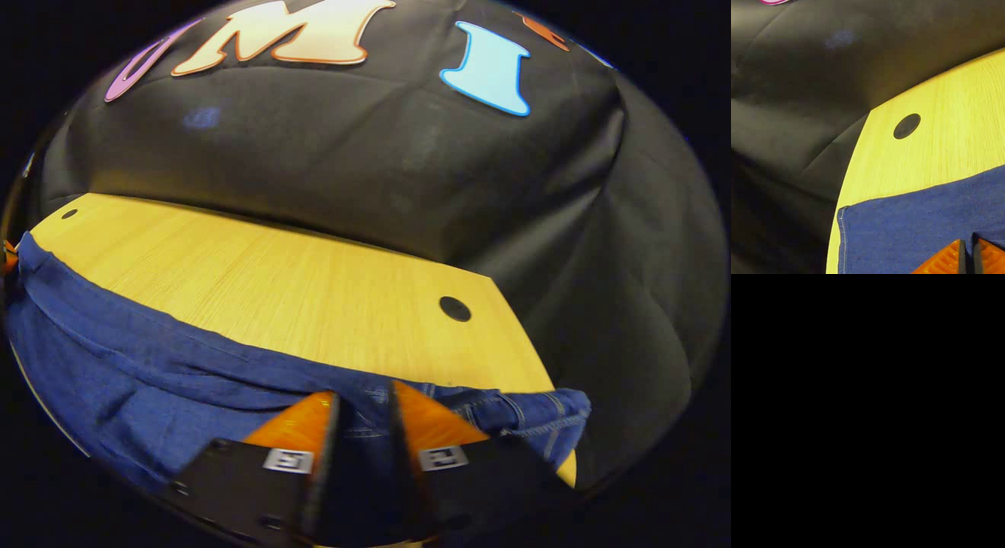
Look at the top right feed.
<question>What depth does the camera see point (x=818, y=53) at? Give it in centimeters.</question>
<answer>40.3 cm</answer>
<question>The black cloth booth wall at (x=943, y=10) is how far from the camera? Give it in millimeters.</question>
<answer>283 mm</answer>
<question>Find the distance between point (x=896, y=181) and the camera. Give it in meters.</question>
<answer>0.281 m</answer>
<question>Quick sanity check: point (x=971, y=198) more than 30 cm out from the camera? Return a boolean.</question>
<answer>false</answer>
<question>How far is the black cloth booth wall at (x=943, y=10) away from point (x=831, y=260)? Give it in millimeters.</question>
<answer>473 mm</answer>
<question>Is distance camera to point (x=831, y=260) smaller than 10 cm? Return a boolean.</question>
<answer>false</answer>
